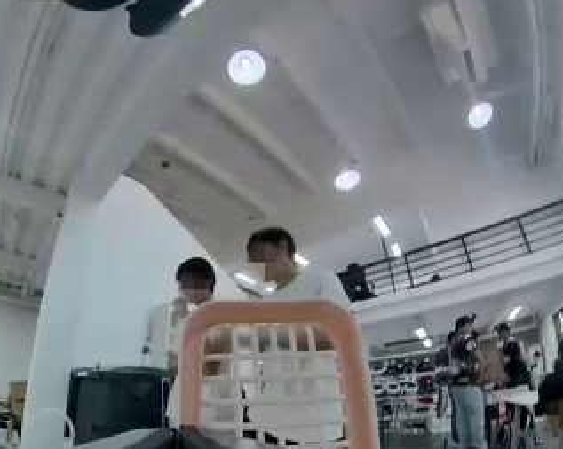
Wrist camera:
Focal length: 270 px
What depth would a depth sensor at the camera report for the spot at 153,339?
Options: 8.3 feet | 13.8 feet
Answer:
8.3 feet
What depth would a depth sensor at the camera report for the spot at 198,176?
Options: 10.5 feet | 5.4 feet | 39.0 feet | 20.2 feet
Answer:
20.2 feet
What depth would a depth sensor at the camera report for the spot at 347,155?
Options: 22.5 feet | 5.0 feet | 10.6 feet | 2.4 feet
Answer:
22.5 feet
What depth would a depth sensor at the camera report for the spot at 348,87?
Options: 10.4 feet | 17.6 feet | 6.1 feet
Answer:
17.6 feet
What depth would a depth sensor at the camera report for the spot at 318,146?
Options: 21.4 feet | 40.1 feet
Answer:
21.4 feet
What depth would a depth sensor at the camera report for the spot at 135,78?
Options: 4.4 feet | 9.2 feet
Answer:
4.4 feet
